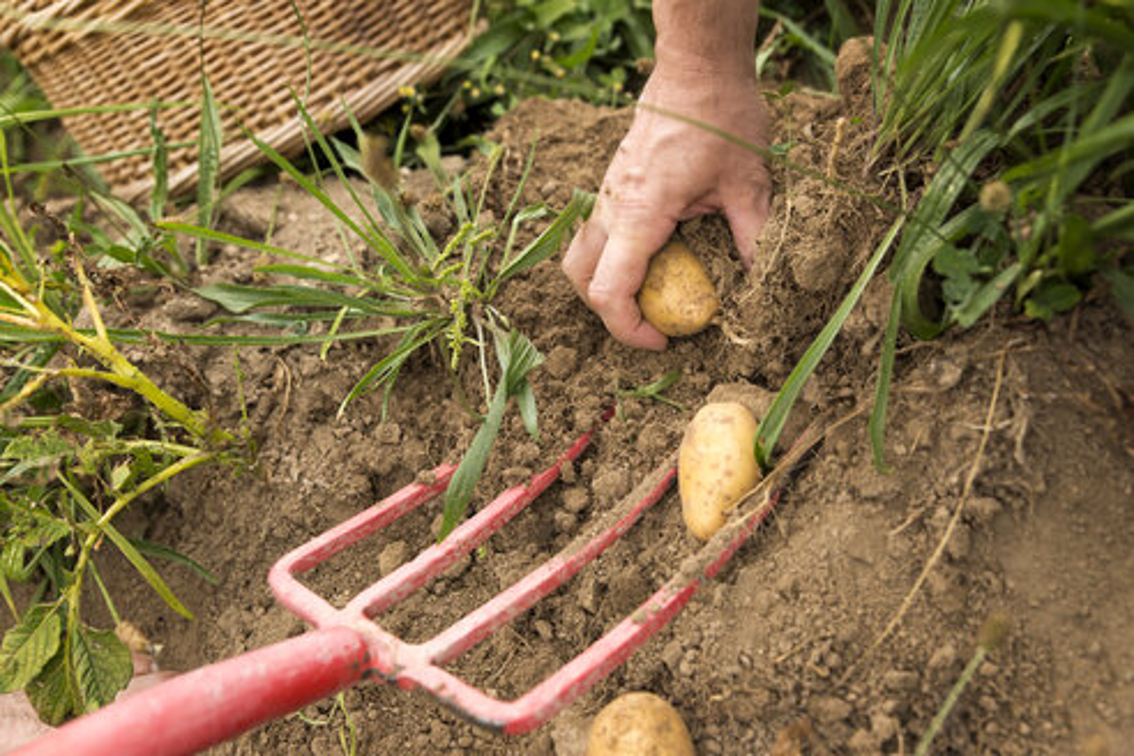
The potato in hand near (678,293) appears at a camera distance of 70.3 centimetres.
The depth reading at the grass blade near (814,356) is 61.7 centimetres.
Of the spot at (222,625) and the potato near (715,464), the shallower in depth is the potato near (715,464).
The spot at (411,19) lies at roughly 98.9 centimetres from the camera.
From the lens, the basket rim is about 95.2 centimetres away.
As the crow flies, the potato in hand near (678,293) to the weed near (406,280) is 17.8 centimetres.
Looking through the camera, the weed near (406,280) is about 76.0 centimetres away.
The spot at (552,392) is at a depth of 75.1 centimetres.
